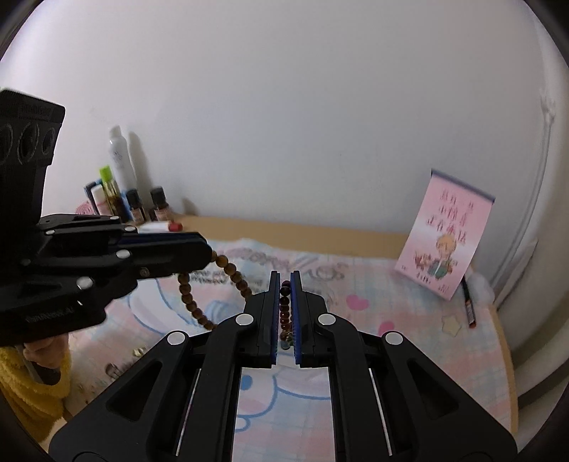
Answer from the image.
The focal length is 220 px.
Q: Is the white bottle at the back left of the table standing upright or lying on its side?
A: The white bottle is standing upright.
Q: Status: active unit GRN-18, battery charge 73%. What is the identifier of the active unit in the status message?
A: The active unit is GRN-18.
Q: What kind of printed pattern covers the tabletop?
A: A pale, scattered pink and blue design.
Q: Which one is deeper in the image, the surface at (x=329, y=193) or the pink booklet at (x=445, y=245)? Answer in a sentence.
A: The surface at (x=329, y=193) is more distant.
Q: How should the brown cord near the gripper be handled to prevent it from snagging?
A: Lift it gently, without pulling sharply.
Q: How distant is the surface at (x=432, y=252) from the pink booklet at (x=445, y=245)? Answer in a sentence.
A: They're about 2.1 centimeters apart.
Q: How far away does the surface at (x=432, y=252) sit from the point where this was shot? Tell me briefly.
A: About 24.3 centimeters from the camera.
